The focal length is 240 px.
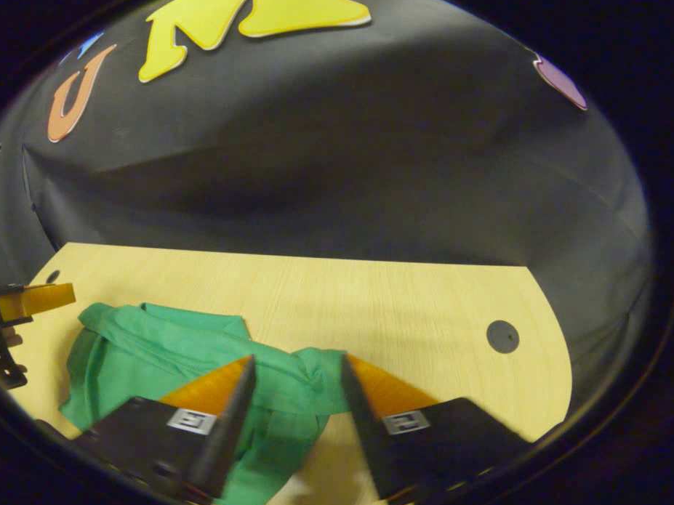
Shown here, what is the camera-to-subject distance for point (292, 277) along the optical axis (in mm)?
296

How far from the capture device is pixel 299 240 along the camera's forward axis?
13.66 inches

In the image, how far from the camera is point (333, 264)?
1.058 ft

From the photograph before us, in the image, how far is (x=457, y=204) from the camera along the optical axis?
0.279m

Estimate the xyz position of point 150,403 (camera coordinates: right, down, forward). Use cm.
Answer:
(-6.8, 6.7, 4.8)

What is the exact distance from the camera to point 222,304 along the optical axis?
24.9 centimetres

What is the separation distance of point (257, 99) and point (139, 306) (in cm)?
32.8

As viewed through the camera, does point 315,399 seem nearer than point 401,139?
Yes

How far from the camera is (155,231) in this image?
359mm

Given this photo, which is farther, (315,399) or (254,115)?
(254,115)

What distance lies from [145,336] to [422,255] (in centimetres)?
39.6

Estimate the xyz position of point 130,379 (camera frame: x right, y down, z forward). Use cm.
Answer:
(-20.5, 15.0, 12.9)

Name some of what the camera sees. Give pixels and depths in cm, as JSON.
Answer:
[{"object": "green shirt", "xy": [160, 349], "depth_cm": 17.3}, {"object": "table", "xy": [400, 306], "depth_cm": 26.6}]

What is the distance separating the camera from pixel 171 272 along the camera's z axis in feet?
0.928

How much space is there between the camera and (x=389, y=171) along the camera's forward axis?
10.30 inches

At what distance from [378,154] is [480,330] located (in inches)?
10.61

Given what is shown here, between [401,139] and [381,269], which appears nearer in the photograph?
[401,139]

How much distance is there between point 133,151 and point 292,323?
1.304 ft
